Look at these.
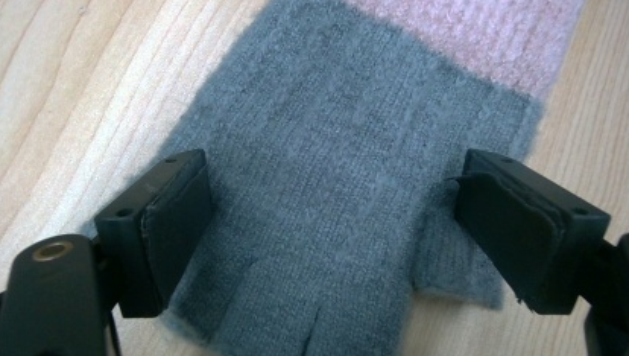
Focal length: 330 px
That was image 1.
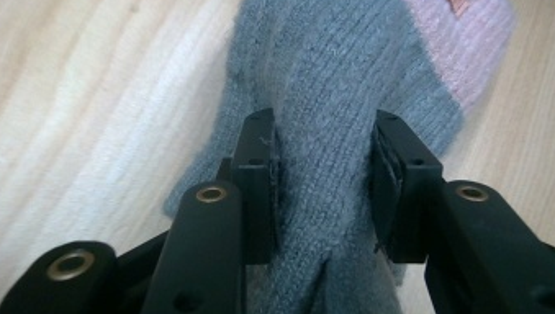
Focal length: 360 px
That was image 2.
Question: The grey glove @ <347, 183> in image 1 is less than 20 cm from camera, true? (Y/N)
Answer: Y

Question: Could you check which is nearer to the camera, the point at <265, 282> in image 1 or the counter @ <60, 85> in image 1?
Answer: The point at <265, 282> in image 1

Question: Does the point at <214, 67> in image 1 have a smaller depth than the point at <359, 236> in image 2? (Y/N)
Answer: N

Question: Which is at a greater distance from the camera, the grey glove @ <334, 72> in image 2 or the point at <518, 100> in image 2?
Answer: The point at <518, 100> in image 2

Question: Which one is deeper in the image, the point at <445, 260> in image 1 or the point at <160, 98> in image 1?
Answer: The point at <160, 98> in image 1

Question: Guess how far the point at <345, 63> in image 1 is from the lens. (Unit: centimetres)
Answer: 10.9 cm

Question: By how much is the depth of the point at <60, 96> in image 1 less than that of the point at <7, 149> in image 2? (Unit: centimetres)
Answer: 2.2 cm

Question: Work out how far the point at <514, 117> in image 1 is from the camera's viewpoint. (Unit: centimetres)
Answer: 11.8 cm

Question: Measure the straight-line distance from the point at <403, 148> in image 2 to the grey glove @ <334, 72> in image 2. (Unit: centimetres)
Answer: 2.8 cm

